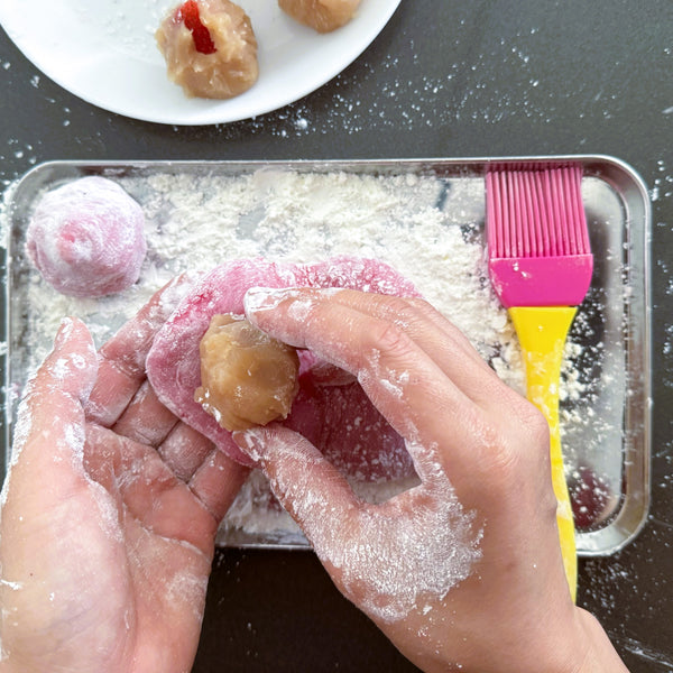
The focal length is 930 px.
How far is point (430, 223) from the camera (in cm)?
38.2
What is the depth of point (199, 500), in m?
0.361
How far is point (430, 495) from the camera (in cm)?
30.0
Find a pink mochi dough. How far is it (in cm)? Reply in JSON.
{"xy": [315, 396], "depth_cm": 36.5}
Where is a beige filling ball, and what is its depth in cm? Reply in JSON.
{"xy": [245, 374], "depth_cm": 32.4}
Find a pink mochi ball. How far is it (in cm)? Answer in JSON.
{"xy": [88, 238], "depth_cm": 36.4}
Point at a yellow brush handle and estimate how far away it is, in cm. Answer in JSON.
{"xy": [545, 398], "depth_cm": 36.9}
